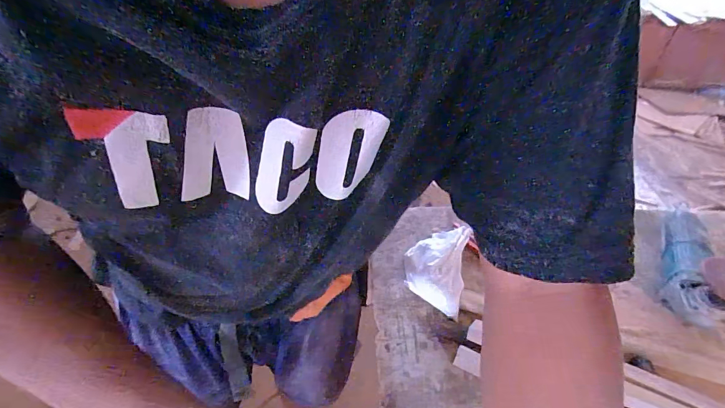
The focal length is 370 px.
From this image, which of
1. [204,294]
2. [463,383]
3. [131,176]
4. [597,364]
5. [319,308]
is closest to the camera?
[131,176]

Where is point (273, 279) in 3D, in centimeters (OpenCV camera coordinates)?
(-7.7, 6.6, 32.0)

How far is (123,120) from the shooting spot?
0.183 metres

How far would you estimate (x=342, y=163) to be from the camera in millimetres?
231

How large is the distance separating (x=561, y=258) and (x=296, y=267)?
0.658 feet

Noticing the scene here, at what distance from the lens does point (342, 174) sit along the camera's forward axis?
237 millimetres

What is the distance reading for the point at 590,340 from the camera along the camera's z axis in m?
0.233

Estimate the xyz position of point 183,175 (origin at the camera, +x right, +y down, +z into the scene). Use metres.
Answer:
(-0.107, -0.017, 0.220)

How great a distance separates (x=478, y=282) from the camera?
583 millimetres

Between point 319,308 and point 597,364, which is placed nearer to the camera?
point 597,364

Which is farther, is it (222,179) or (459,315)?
(459,315)

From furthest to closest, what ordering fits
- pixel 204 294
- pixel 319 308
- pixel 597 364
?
pixel 319 308 → pixel 204 294 → pixel 597 364

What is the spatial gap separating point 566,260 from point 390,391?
1.036 ft

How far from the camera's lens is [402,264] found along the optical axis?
23.56 inches

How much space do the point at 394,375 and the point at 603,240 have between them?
333mm

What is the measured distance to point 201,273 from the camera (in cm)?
29.5

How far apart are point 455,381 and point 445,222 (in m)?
0.283

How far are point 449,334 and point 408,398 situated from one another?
106 mm

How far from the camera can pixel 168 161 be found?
0.683 ft

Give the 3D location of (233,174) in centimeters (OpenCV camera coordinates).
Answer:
(-8.5, -1.9, 24.1)

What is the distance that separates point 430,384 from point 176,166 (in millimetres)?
401

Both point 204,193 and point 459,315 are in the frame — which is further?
point 459,315

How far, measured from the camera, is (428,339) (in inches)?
19.91
